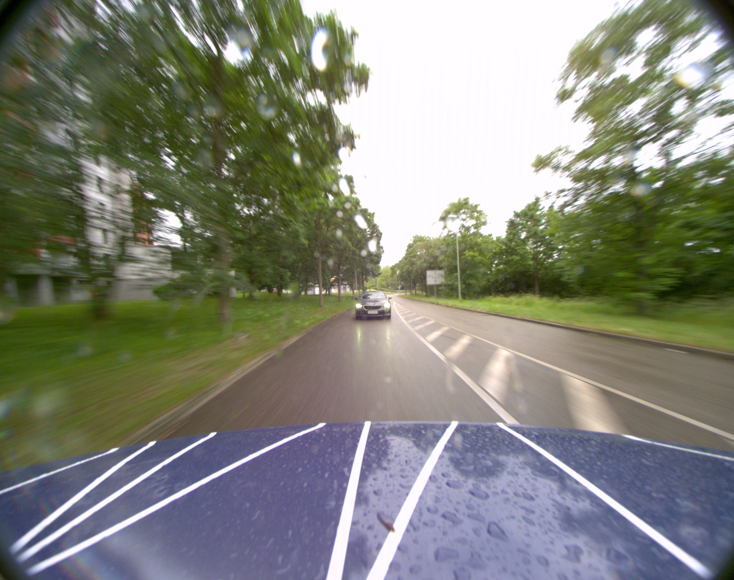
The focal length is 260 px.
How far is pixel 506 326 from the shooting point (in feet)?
33.5

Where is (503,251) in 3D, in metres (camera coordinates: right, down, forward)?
(16.00, -4.91, 30.44)

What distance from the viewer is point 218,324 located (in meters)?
7.26

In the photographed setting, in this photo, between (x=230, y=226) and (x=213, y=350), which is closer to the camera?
(x=213, y=350)

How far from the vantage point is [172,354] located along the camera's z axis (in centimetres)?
508

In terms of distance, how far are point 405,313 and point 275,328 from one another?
9.11 m

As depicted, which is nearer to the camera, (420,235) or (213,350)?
(213,350)

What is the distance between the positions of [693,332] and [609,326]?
1.70 meters

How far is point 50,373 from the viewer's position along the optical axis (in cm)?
368

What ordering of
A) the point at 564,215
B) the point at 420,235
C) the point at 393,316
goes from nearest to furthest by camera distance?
the point at 564,215 → the point at 393,316 → the point at 420,235

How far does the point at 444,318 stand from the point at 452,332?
13.8 feet

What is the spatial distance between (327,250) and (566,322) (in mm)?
16798

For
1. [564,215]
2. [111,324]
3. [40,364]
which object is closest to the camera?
[40,364]

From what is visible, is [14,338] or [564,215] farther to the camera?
[564,215]

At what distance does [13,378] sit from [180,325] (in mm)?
4561

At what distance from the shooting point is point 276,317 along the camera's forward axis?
11.7 metres

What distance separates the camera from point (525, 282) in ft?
110

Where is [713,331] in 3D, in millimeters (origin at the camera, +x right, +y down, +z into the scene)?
(9430, 1056, 7053)

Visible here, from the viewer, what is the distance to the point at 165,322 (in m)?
7.82

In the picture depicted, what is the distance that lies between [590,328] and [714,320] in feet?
12.1

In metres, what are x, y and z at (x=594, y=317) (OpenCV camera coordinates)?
(8.92, 0.98, 10.16)

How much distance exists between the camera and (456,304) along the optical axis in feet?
70.3

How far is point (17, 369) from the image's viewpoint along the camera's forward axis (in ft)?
12.1
